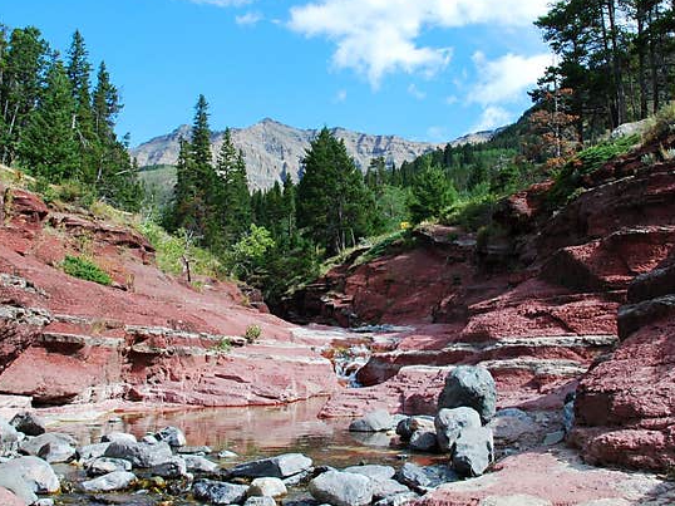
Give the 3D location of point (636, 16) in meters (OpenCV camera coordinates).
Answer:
(19.42, -15.28, 39.68)

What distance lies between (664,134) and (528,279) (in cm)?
650

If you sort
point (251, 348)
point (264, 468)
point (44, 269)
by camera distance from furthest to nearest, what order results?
point (251, 348), point (44, 269), point (264, 468)

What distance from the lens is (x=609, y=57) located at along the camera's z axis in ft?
139

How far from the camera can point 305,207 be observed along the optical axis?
244 feet

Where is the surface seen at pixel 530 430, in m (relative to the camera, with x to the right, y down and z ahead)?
(4.03, 3.70, 12.80)

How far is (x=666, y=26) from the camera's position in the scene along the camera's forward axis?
35.6 m

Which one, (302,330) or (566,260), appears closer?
(566,260)

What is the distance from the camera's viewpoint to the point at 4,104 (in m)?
68.2

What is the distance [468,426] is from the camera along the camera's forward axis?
41.2ft

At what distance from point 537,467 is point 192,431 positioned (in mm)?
10667

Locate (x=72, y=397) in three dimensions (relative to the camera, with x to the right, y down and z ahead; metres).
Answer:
(-7.65, 4.17, 18.09)

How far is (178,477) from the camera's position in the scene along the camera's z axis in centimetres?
1052

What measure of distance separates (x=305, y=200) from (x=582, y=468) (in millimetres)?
69877

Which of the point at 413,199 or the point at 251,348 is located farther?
the point at 413,199

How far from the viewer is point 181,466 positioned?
10.7 metres

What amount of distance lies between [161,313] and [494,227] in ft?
55.7

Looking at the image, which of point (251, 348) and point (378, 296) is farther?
point (378, 296)

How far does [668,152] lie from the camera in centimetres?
1804

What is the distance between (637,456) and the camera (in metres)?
6.53

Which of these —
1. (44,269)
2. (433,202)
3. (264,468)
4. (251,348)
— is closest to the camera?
(264,468)

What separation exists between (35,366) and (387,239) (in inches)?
1496

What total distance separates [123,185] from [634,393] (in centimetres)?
6669
